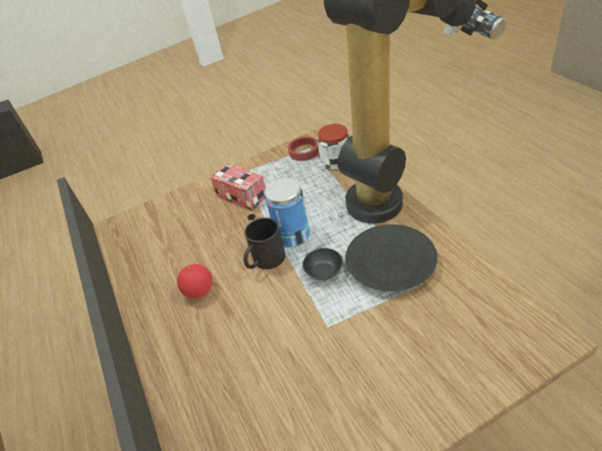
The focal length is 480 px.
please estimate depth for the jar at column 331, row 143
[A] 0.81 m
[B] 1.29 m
B
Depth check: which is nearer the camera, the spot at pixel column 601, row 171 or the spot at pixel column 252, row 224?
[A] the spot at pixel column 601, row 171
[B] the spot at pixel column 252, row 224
B
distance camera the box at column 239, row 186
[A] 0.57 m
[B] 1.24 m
B
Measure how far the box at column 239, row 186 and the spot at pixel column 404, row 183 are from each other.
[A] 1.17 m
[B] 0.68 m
A
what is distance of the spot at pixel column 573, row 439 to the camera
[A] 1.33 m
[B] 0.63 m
A
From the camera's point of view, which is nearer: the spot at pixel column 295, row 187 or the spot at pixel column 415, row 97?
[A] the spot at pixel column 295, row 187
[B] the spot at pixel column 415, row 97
A
